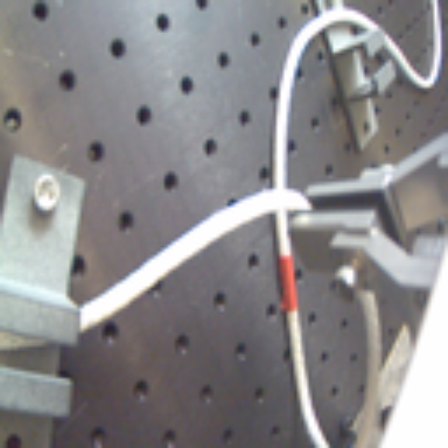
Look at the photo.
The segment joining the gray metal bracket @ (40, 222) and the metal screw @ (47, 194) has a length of 0.8 centimetres.
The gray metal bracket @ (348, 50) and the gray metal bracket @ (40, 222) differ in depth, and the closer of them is the gray metal bracket @ (40, 222).
